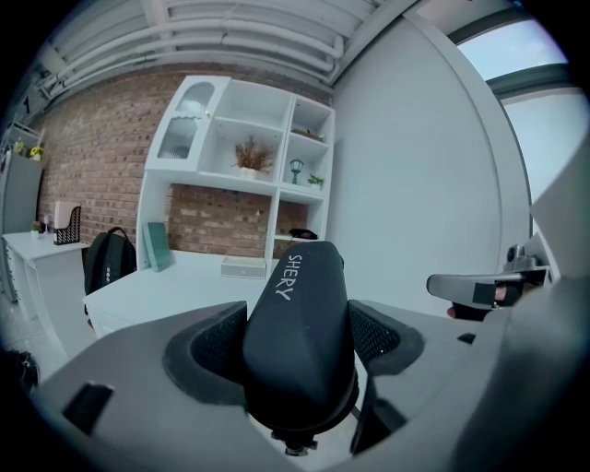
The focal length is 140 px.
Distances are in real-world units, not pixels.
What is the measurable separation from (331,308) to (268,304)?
0.040m

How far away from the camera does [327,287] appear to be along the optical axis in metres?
0.093

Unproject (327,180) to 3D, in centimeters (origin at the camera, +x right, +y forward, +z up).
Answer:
(18.0, 76.9, 31.5)

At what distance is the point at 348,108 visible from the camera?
0.907 metres

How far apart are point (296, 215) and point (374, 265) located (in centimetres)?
64.0

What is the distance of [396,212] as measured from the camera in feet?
1.883

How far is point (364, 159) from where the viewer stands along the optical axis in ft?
2.545

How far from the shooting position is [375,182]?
698 mm

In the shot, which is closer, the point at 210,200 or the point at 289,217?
the point at 210,200

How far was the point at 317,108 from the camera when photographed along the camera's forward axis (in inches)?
28.89

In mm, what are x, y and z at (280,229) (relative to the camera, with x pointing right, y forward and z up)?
(-117, 1011, 39)

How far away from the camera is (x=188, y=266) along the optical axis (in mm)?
700

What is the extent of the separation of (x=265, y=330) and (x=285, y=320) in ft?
0.045

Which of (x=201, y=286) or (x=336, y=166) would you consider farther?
(x=336, y=166)

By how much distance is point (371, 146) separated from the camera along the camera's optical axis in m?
0.716

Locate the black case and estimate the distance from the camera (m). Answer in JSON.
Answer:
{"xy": [297, 333], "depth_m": 0.066}

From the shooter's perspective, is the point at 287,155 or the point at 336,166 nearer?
the point at 287,155

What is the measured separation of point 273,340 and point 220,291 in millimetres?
598
